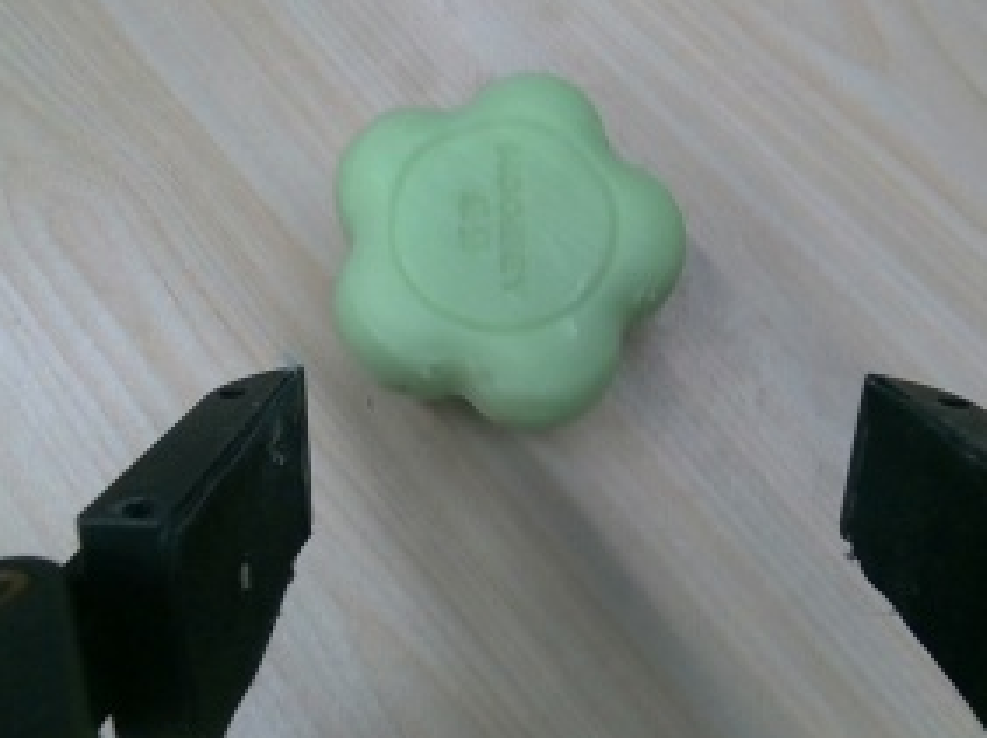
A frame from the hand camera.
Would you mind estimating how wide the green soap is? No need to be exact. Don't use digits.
Six centimetres.

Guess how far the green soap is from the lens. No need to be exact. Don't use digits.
Thirteen centimetres.

